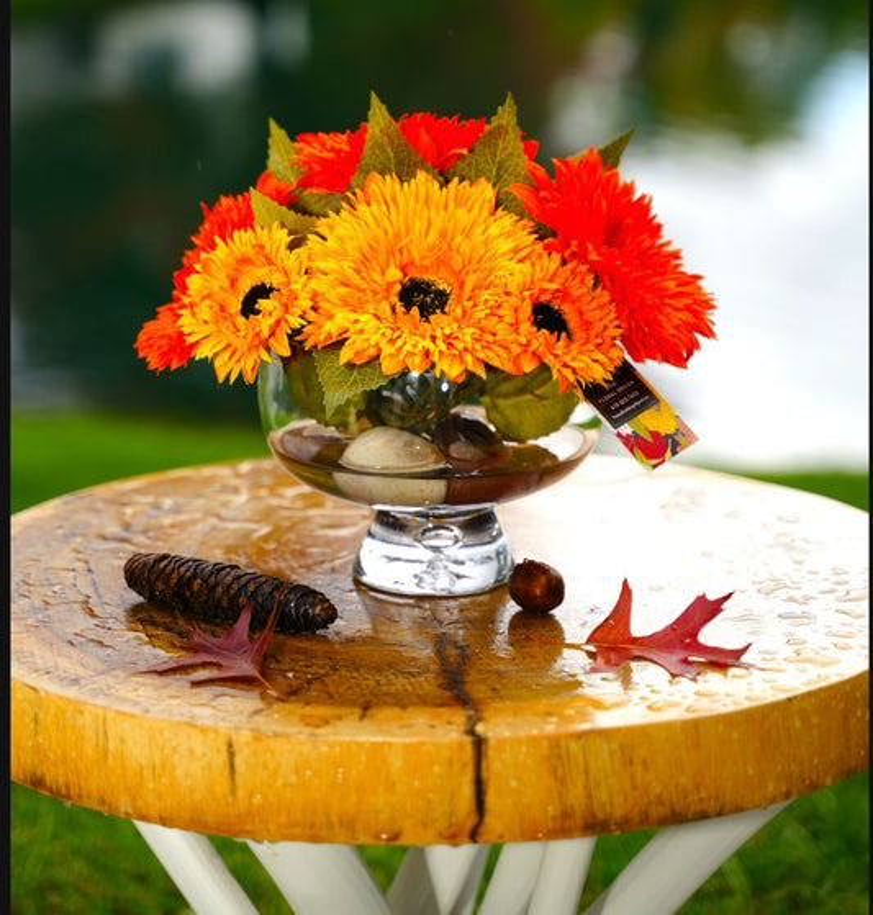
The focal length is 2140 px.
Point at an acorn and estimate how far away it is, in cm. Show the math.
Position in the image: (536, 586)
Edges: (513, 570), (559, 603)
Size in pixels = √((559 − 513)² + (603 − 570)²) = 57 px
Physical size ≈ 3.5 cm
Depth = focal length × physical size ÷ size in pixels = 2140 × 3.5 ÷ 57 = 131.4 cm
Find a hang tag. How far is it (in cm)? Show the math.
Position in the image: (639, 418)
Edges: (606, 383), (677, 454)
Size in pixels = √((677 − 606)² + (454 − 383)²) = 100 px
Physical size ≈ 6.2 cm
Depth = focal length × physical size ÷ size in pixels = 2140 × 6.2 ÷ 100 = 132.7 cm
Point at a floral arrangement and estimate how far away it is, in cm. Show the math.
Position in the image: (431, 272)
Edges: (180, 272), (696, 277)
Size in pixels = √((696 − 180)² + (277 − 272)²) = 516 px
Physical size ≈ 30.6 cm
Depth = focal length × physical size ÷ size in pixels = 2140 × 30.6 ÷ 516 = 126.9 cm
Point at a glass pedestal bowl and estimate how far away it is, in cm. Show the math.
Position in the image: (420, 480)
Edges: (262, 421), (538, 490)
Size in pixels = √((538 − 262)² + (490 − 421)²) = 284 px
Physical size ≈ 17.7 cm
Depth = focal length × physical size ÷ size in pixels = 2140 × 17.7 ÷ 284 = 133.4 cm
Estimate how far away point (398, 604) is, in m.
1.35
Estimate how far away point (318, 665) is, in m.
1.24
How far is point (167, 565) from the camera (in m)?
1.34
